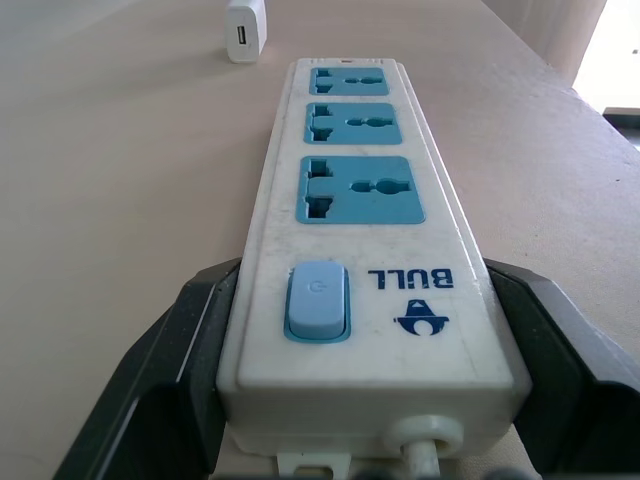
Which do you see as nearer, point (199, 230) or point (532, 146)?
point (199, 230)

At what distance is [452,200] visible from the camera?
0.107m

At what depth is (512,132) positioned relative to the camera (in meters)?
0.208

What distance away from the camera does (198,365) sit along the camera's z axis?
64 millimetres

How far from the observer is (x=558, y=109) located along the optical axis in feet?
0.752

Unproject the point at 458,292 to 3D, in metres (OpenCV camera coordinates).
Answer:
(0.028, 0.010, 0.081)

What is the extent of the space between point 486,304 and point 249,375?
48 millimetres

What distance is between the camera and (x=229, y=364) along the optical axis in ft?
0.231

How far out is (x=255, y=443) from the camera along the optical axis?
82mm

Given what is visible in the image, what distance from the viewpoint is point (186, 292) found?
78 millimetres

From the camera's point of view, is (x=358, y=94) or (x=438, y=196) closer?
(x=438, y=196)

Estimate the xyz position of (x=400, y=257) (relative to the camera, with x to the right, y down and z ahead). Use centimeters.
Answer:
(1.8, 0.4, 8.9)

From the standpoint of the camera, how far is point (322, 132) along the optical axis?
0.458 ft

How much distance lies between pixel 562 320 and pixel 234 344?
0.058 meters

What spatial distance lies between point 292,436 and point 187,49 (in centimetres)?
29.2

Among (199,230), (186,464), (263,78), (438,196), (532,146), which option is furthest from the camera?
(263,78)

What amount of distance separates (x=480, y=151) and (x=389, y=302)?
14.2 cm

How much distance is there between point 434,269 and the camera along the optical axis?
0.086 m

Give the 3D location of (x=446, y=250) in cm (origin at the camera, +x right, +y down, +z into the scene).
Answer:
(2.9, 0.2, 9.0)

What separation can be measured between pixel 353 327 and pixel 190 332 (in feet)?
0.097

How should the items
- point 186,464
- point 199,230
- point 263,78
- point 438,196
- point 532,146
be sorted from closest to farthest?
point 186,464 → point 438,196 → point 199,230 → point 532,146 → point 263,78

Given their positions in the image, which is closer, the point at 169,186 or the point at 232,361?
the point at 232,361
